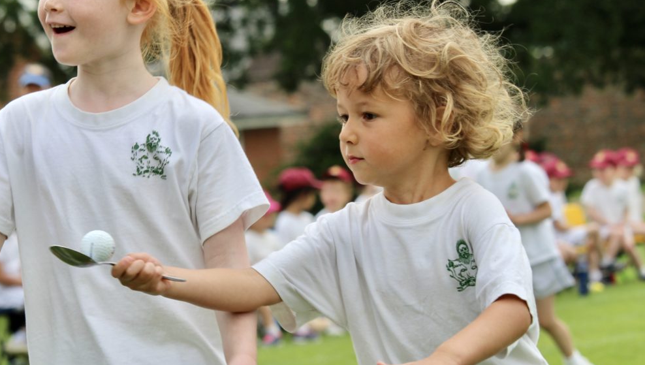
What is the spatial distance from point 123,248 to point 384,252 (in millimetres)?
693

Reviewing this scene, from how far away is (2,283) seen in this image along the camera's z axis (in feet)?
39.2

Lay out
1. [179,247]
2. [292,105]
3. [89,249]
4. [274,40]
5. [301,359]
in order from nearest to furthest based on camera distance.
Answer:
[89,249], [179,247], [301,359], [274,40], [292,105]

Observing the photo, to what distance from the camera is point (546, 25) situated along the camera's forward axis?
76.6ft

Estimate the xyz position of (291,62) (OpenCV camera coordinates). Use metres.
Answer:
(-0.68, -2.62, 24.73)

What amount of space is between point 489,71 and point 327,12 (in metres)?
22.1

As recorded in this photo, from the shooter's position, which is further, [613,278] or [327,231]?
[613,278]

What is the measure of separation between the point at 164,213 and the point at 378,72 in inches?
26.9

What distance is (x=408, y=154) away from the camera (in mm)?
3033

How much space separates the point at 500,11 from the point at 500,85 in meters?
22.0

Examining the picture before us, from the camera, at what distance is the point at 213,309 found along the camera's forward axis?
293 centimetres

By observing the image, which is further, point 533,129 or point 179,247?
point 533,129

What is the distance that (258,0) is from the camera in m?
24.8

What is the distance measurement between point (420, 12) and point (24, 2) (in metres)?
22.5

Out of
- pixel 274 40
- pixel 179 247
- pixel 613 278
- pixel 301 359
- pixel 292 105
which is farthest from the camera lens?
pixel 292 105

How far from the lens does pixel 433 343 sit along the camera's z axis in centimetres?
298

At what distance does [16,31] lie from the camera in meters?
26.2

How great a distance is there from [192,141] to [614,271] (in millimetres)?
14471

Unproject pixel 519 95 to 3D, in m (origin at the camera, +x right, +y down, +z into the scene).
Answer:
(0.60, -0.26, 3.41)

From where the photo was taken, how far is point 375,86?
3.00 metres

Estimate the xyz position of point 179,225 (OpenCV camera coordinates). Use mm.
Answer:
(-386, 116, 3059)

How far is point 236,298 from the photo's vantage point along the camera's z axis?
2.96 metres

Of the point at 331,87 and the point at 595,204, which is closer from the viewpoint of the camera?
the point at 331,87
